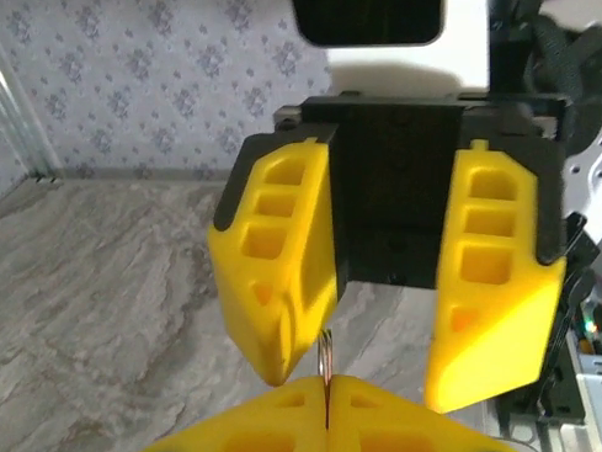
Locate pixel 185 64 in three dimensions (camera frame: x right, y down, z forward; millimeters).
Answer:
(-172, -240, 721)

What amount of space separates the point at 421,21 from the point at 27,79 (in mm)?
840

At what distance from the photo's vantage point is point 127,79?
757mm

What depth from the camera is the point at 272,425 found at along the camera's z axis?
7.2 centimetres

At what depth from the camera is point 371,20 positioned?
0.426ft

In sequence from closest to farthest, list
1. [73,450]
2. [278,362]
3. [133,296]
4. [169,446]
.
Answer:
[169,446], [278,362], [73,450], [133,296]

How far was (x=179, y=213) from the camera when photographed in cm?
69.5

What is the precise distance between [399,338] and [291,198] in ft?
1.28

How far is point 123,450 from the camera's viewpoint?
0.42m

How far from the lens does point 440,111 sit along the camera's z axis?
13.8 cm

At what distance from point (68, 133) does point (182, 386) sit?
0.57 m

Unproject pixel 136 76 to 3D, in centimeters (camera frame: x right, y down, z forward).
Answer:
(-25.4, -23.0, 75.1)

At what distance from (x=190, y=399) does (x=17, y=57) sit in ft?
2.07

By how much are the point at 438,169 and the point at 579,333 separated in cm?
40.9

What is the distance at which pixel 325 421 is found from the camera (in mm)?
72

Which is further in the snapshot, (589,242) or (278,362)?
(589,242)

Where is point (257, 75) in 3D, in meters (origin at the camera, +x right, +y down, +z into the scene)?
(-0.063, -0.220, 0.709)

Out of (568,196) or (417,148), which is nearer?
(417,148)

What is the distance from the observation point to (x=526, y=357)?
101mm

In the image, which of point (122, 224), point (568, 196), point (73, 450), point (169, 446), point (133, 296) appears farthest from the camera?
point (122, 224)

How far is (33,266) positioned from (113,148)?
0.28 m

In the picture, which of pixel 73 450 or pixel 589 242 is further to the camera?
pixel 73 450

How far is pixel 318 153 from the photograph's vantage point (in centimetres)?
13.1
